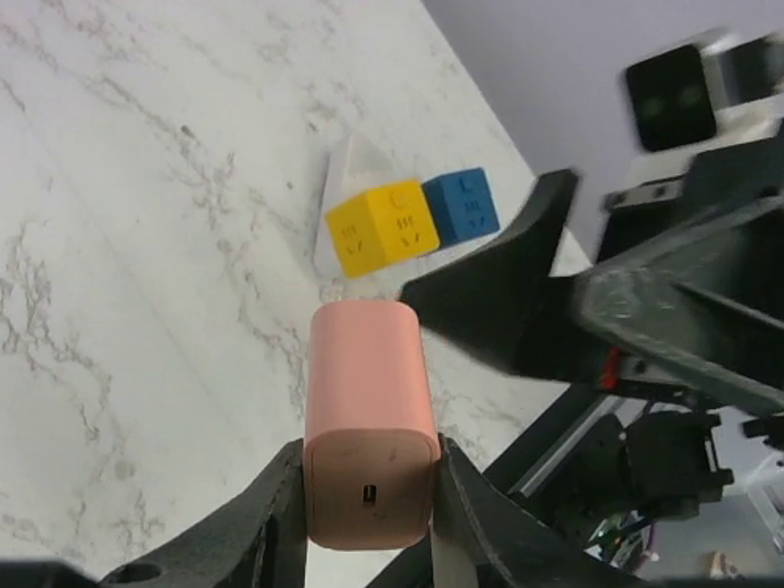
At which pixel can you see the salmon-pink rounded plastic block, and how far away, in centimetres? (x=365, y=407), 12.6 centimeters
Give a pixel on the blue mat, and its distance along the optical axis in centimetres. Blue mat not visible.
